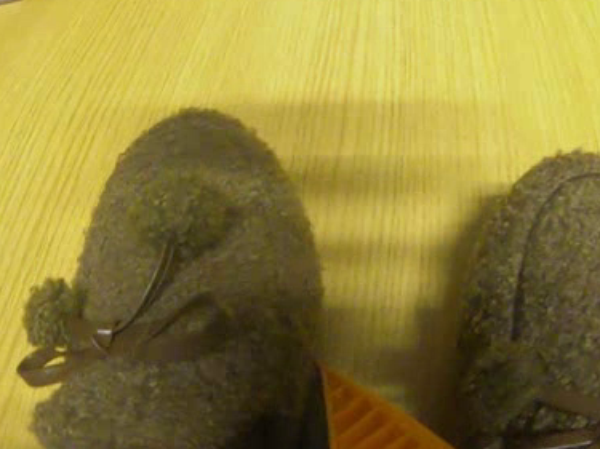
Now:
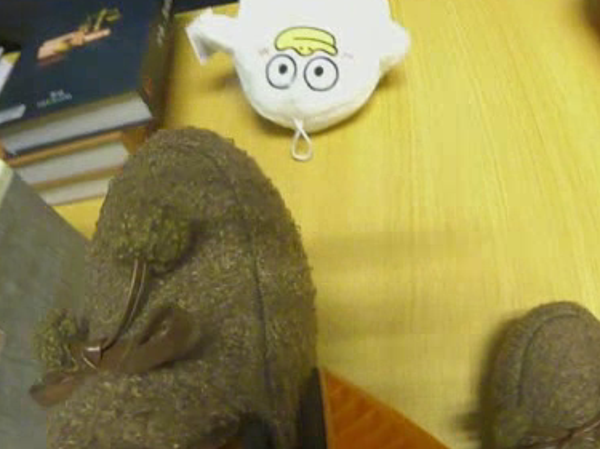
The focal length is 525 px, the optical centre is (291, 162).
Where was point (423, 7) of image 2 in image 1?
out of view
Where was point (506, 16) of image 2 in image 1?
out of view
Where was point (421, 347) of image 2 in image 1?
[340, 224]
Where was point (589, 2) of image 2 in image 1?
out of view
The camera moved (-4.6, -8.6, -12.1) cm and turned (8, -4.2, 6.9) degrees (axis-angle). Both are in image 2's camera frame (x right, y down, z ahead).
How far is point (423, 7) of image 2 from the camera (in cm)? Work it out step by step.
Same point in image 1: out of view, so can't triangulate
Estimated depth ≈ 57.1 cm
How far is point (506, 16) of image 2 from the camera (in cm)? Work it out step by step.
Same point in image 1: out of view, so can't triangulate
Estimated depth ≈ 52.6 cm
